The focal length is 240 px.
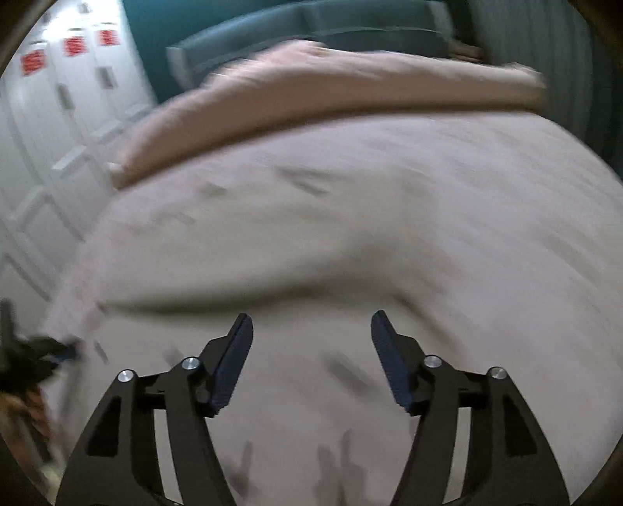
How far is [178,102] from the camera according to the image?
55.4 cm

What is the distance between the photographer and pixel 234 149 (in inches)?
20.71

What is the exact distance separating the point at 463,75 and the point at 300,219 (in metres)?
0.67

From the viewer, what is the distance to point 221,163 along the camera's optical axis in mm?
482

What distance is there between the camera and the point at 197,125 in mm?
581

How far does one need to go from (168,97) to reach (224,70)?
58.9 cm

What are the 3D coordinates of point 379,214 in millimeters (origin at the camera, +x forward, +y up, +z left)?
(264, 45, -77)

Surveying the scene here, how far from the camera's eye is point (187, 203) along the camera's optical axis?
394mm

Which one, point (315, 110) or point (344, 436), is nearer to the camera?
point (344, 436)

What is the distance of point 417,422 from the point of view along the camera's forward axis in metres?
0.12

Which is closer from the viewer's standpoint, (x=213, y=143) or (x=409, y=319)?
(x=409, y=319)

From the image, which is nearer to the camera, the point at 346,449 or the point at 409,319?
the point at 346,449

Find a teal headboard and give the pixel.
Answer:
[311,27]

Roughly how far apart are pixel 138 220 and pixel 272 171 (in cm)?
31.1

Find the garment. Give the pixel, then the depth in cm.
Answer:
[311,272], 22.9 cm

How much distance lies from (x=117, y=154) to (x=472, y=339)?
107.3cm

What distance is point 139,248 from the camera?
33.8cm

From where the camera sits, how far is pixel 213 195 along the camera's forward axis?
0.39m

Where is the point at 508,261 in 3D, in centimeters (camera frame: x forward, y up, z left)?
(18.2, -0.8, -19.8)
